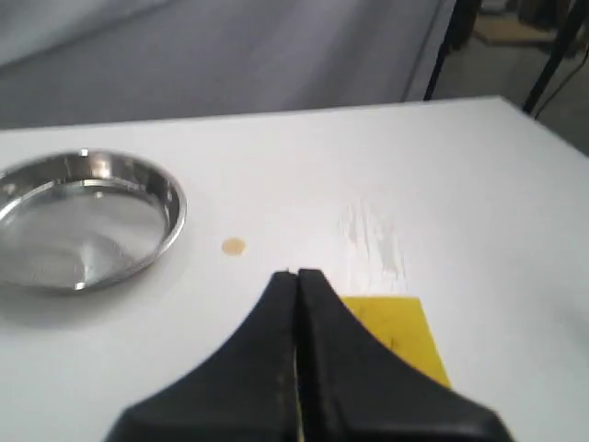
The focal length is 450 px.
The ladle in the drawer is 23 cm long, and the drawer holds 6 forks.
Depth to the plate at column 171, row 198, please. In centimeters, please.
55.7

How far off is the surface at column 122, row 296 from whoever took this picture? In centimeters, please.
47.2

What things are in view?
A white table, a round metal dish, a small tan spot, a flat yellow square, a dark gripper and a grey backdrop are in view.

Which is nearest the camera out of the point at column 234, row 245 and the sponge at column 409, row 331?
sponge

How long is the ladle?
23 cm

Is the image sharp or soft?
Soft and slightly blurry

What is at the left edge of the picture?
It is a round, shallow, silver metal dish.

